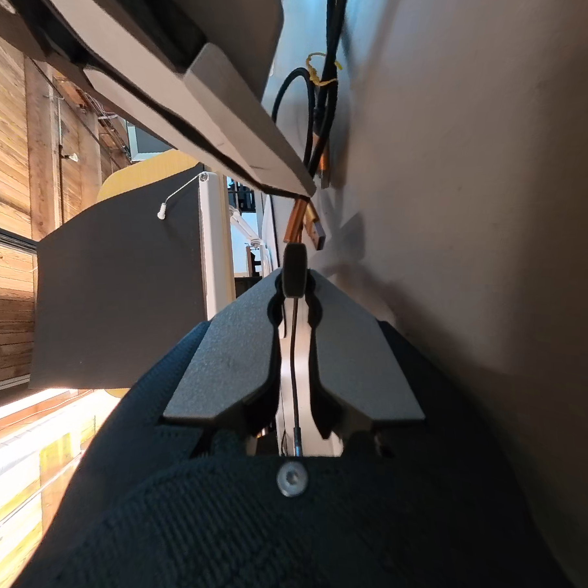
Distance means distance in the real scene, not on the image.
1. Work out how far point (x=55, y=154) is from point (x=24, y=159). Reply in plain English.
Estimated: 38.8 centimeters.
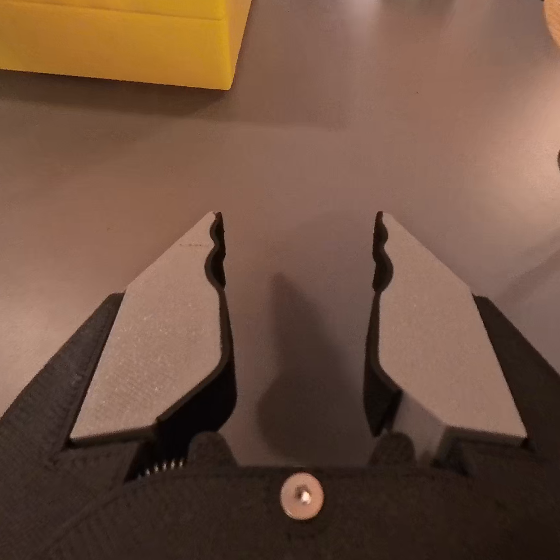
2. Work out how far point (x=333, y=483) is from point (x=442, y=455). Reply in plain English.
Estimated: 2.4 centimeters.
